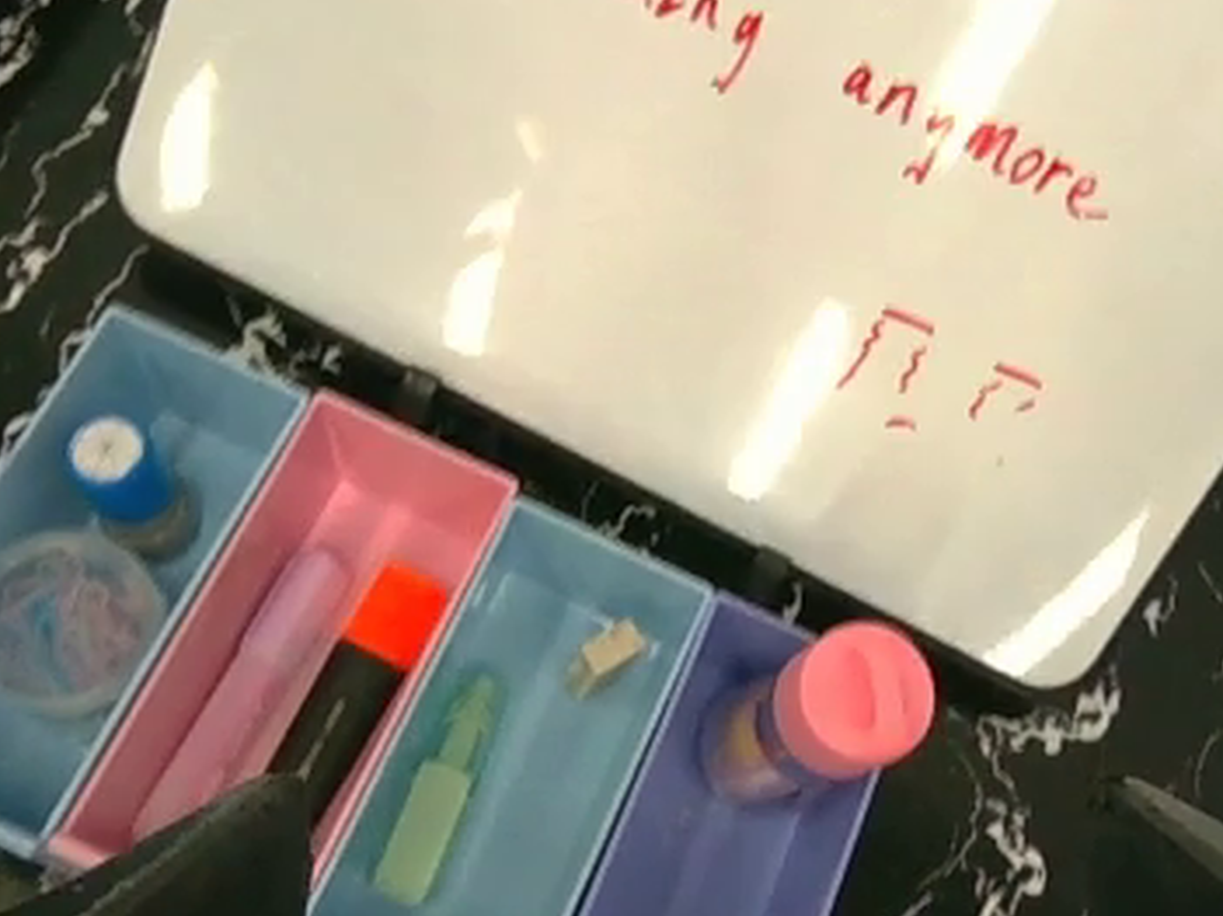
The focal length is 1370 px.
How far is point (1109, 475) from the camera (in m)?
0.494
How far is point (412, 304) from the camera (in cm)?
50.1
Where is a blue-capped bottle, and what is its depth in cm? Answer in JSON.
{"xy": [151, 513], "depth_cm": 46.1}
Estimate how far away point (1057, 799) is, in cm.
53.9
